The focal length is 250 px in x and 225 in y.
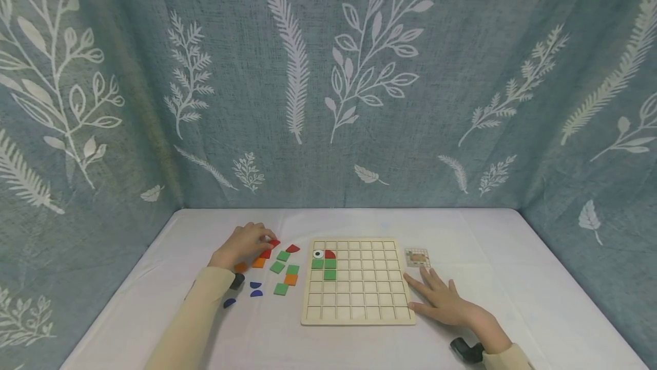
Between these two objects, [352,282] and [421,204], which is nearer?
[352,282]

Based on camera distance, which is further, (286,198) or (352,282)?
(286,198)

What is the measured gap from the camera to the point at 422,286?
20.79 inches

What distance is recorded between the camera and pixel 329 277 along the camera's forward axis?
0.559 meters

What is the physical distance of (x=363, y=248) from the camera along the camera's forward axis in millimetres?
624

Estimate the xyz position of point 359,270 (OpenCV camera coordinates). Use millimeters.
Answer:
(46, 217, 578)

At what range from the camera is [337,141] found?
572 mm

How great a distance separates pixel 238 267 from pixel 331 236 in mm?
228

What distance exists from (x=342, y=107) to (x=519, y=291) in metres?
0.569

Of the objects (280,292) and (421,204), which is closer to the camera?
(280,292)

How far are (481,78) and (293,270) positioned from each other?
0.576 metres

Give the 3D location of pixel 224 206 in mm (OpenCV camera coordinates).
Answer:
(-330, 71, 726)

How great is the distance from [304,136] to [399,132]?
21.0 cm

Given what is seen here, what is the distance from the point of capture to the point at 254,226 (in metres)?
0.604

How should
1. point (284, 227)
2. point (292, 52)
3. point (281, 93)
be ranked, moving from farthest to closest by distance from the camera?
point (284, 227) → point (281, 93) → point (292, 52)

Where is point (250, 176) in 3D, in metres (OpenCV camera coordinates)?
(-0.221, -0.021, 0.632)

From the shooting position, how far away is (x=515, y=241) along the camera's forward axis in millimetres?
654

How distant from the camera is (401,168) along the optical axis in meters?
0.629

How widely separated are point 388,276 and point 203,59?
59.4 centimetres

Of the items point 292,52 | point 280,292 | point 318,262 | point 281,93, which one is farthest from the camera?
point 318,262

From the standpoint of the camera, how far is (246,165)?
0.606 meters

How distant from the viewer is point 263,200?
0.697 metres

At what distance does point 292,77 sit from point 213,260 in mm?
402
